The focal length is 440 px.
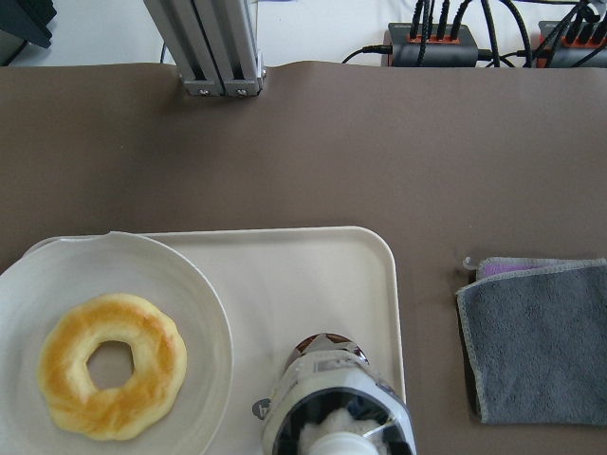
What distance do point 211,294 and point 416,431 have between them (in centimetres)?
19.2

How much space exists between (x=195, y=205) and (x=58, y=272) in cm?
11.8

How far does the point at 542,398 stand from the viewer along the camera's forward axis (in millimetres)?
335

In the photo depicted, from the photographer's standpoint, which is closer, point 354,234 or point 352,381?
point 352,381

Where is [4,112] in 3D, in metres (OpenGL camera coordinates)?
(-0.270, 0.102, -0.392)

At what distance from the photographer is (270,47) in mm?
519

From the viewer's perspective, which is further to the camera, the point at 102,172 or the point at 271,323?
the point at 102,172

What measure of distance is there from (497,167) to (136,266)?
0.315m

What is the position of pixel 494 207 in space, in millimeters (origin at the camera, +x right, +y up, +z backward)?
(162, 16, -374)

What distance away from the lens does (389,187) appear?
14.87 inches

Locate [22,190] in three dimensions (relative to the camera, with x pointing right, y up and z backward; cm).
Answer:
(-24.4, 3.1, -37.8)

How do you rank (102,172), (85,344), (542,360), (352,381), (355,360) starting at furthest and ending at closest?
(102,172), (542,360), (85,344), (355,360), (352,381)

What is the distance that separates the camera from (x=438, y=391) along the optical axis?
34.7 cm

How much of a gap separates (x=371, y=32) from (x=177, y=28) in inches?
11.50

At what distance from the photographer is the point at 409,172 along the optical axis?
14.97 inches

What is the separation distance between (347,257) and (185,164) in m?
0.162

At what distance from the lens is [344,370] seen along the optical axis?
21.2 cm

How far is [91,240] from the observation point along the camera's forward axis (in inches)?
13.48

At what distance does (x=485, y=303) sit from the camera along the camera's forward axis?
351mm

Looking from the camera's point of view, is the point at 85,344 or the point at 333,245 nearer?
the point at 85,344

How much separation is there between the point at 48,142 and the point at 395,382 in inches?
14.12

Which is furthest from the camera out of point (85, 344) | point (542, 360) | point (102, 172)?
point (102, 172)

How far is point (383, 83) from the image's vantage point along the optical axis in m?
0.395
